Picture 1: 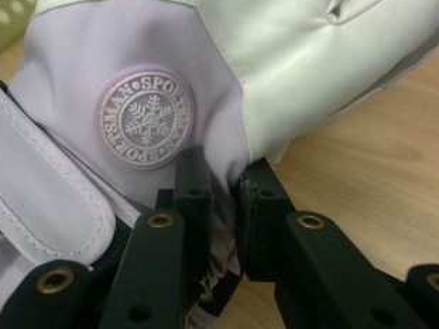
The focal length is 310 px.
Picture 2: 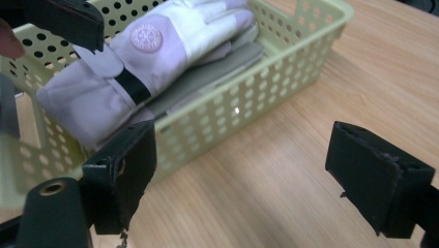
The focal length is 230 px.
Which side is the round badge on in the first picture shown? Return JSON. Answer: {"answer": "left"}
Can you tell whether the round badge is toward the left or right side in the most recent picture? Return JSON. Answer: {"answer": "left"}
